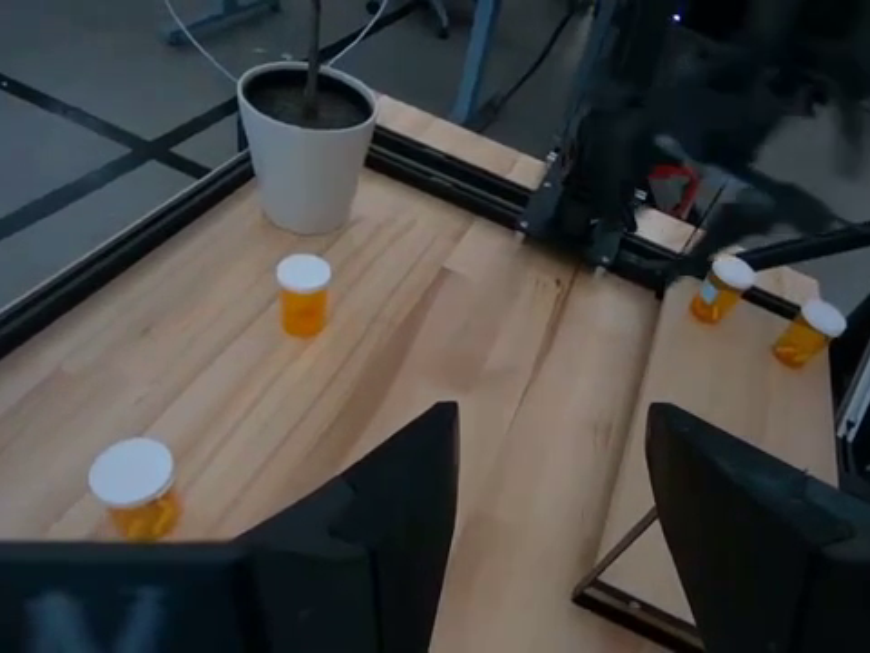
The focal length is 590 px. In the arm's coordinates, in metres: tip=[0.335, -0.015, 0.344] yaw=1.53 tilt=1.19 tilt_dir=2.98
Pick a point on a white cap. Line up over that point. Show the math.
White cap: pixel (131, 472)
Going straight down, the gripper lands: below the picture
Gap right in the picture ~ -0.173 m
Gap up in the picture ~ 0.138 m
Picture right, in the arm's axes = (cos(yaw), sin(yaw)) = (cos(1.53), sin(1.53)) = (0.041, 0.999)
Picture up, in the arm's axes = (-sin(yaw), cos(yaw)) = (-0.999, 0.041)
Move = gap right * picture right + gap up * picture up = -0.173 * (0.041, 0.999) + 0.138 * (-0.999, 0.041) = (-0.145, -0.167) m
Goal = tip + move = (0.335, -0.015) + (-0.145, -0.167) = (0.190, -0.182) m
Distance to move = sqrt((-0.145)**2 + (-0.167)**2) = 0.221 m
Lined up before moving (within 0.02 m)? 0.221 >= 0.02, so no
